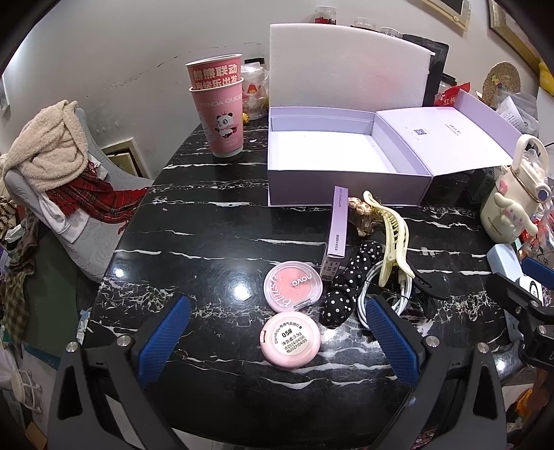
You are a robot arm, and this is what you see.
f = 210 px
Input: is the spot at x=403, y=188 closer than 10 centimetres to the camera
(Y/N)
Output: N
Input: Has the spot at x=387, y=160 got more than 60 centimetres of space between it and the camera? (Y/N)
Output: N
Input: Is the spot at x=195, y=200 less than 39 centimetres out from the lens? (Y/N)
Output: Y
Input: If you measured from the camera, would the spot at x=249, y=410 or the spot at x=199, y=94 be closer?
Output: It's the spot at x=249, y=410.
